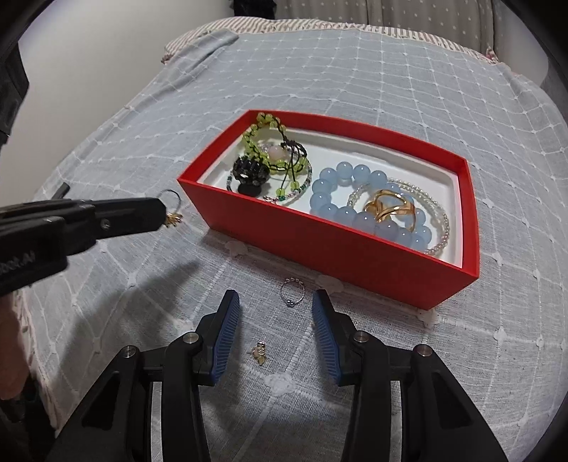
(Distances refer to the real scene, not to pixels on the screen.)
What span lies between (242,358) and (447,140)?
13.92 inches

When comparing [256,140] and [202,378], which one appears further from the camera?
[256,140]

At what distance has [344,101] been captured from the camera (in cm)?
28.8

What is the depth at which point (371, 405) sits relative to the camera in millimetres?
45

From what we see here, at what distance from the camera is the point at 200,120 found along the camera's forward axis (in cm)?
31.4

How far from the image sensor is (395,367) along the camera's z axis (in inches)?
2.48

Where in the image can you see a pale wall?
(71, 71)

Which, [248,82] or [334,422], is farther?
[248,82]

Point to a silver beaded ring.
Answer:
[293,292]

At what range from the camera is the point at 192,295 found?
0.462ft

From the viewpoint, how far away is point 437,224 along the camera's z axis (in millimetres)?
106

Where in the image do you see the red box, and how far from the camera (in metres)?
(320, 245), 0.112 metres

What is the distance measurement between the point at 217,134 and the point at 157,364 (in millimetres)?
279

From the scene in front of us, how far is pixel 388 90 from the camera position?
1.092 feet

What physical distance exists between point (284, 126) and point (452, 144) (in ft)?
0.820

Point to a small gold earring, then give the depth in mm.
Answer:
[258,352], 115 mm

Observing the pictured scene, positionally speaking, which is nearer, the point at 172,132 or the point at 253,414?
the point at 253,414

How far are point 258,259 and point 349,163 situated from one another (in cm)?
8.9

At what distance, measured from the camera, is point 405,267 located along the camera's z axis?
0.089 metres

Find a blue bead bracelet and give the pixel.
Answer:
(330, 192)

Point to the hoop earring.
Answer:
[171, 199]

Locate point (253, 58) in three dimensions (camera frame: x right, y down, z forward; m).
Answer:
(-0.084, -0.628, 0.563)

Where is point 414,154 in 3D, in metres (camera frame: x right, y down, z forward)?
(0.097, -0.060, 0.124)
